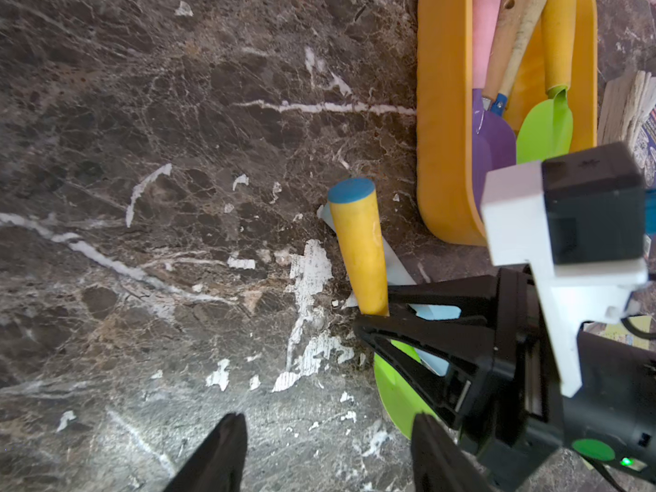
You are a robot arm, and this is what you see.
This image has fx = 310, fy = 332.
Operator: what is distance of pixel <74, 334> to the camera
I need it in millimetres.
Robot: About 168 mm.
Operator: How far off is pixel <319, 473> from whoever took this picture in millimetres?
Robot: About 230 mm.
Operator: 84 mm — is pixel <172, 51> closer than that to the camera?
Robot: No.
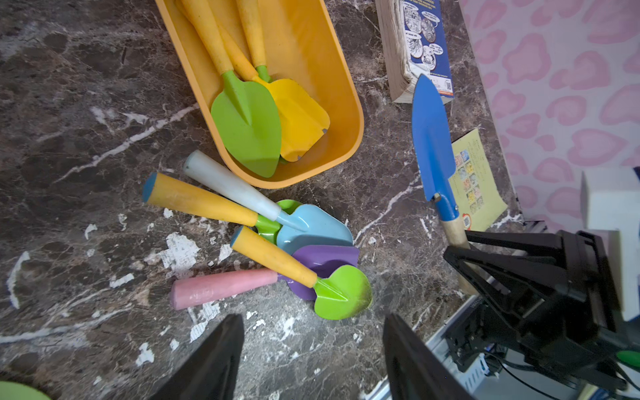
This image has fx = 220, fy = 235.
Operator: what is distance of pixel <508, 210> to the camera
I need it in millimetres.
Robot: About 491 mm.
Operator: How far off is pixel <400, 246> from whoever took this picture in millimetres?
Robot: About 353 mm.
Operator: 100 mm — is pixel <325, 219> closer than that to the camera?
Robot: No.
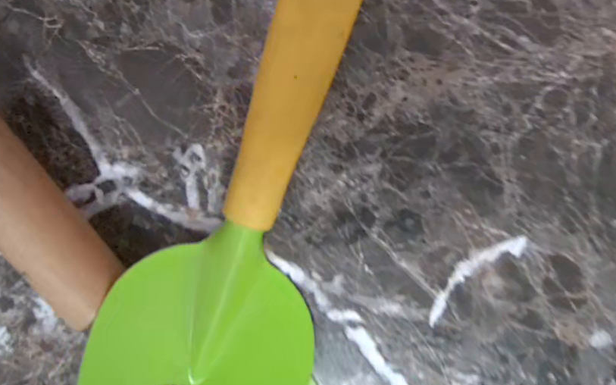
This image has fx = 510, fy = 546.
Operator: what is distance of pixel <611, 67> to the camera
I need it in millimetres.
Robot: About 162 mm.
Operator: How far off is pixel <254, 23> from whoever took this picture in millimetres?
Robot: About 167 mm.
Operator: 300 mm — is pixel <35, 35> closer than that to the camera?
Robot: Yes.
